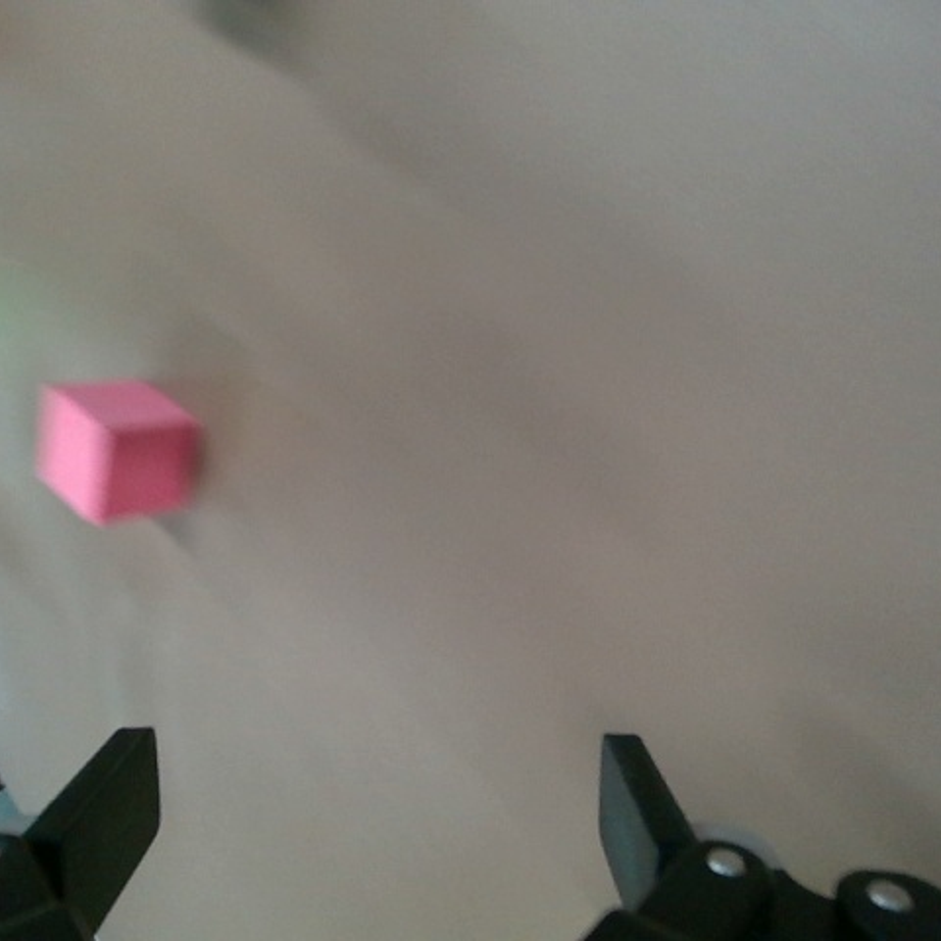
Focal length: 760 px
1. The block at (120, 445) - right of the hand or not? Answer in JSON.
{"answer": false}
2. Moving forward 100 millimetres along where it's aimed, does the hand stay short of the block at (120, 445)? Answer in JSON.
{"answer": true}
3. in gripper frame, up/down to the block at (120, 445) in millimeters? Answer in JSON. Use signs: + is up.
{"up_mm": 47}
